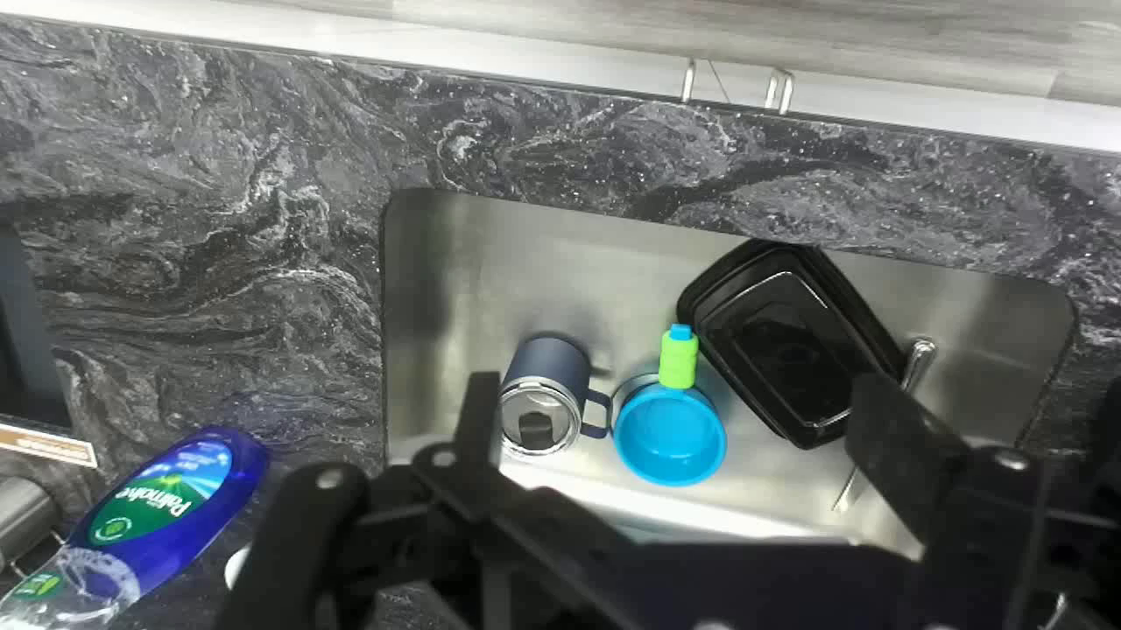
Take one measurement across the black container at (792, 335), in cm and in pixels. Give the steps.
True span: about 14.6 cm
Edges: (732, 388), (851, 286)
Span in pixels = sqrt((851 - 732)^2 + (388 - 286)^2) = 157 px
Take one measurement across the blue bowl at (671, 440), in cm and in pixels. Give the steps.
True span: about 11.9 cm
Edges: (614, 435), (725, 435)
Span in pixels = 725 - 614 = 111 px
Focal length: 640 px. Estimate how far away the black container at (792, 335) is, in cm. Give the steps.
Depth = focal length * true span / span in pixels = 640 * 14.6 / 157 = 59.5 cm
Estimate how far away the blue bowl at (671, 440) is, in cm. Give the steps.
Depth = focal length * true span / span in pixels = 640 * 11.9 / 111 = 68.6 cm
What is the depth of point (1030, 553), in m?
0.086
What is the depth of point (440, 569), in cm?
11.6
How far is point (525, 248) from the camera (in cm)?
66.0
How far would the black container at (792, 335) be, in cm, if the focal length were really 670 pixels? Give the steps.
Depth = focal length * true span / span in pixels = 670 * 14.6 / 157 = 62.3 cm
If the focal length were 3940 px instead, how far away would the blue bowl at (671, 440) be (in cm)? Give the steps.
Depth = focal length * true span / span in pixels = 3940 * 11.9 / 111 = 422.4 cm
